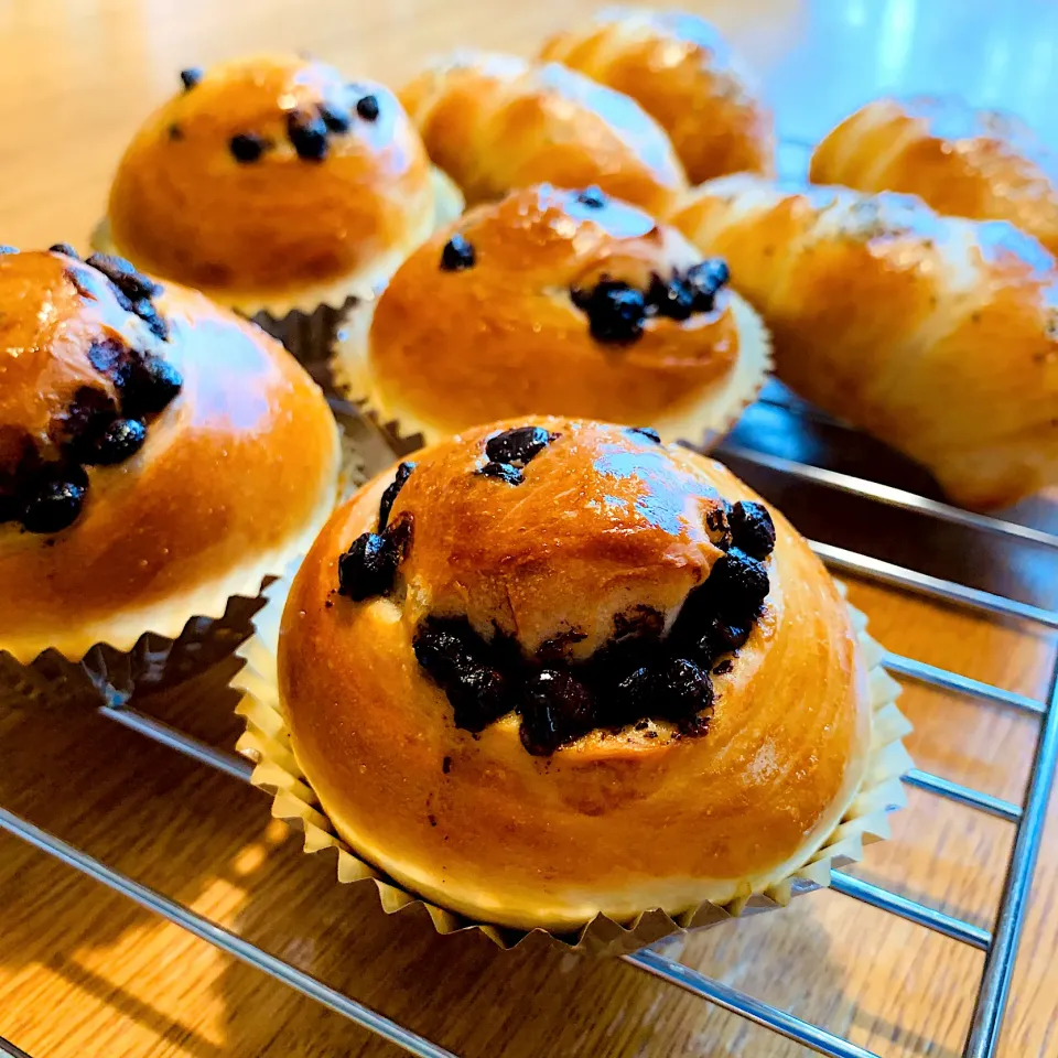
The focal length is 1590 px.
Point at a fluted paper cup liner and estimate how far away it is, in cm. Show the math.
Location: (598, 929)
Endpoints: (257, 775), (885, 835)
Apparent span = √((885 - 257)² + (835 - 775)²) = 631 px
Real span ≈ 8.3 cm
Distance from the camera = focal length · real span / apparent span = 1590 · 8.3 / 631 = 20.9 cm
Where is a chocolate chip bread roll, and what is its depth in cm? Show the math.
Location: (573, 681)
Endpoints: (282, 628), (895, 747)
Apparent span = √((895 - 282)² + (747 - 628)²) = 624 px
Real span ≈ 7.6 cm
Distance from the camera = focal length · real span / apparent span = 1590 · 7.6 / 624 = 19.4 cm
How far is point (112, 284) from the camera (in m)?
0.234
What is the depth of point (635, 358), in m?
0.267
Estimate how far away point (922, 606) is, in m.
0.268
